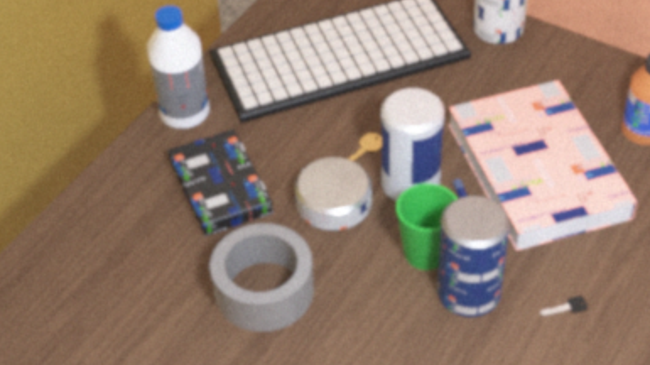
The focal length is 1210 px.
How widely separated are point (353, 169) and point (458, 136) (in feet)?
0.482

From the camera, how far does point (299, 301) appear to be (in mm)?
1240

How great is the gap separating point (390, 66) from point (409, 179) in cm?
21.6

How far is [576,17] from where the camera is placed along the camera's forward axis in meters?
1.815

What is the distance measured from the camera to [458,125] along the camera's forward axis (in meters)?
1.407

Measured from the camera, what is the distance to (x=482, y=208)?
3.908 feet

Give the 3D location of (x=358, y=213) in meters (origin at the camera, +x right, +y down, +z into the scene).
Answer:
(0.037, 0.034, 1.325)

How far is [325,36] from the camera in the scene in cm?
152.8

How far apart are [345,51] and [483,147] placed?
238 millimetres

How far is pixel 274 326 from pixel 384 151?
229mm

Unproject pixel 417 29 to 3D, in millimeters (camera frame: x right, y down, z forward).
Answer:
(117, -193, 1534)

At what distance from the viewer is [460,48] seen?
59.27 inches

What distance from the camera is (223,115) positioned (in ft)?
4.796

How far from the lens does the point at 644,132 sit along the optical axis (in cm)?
139.4
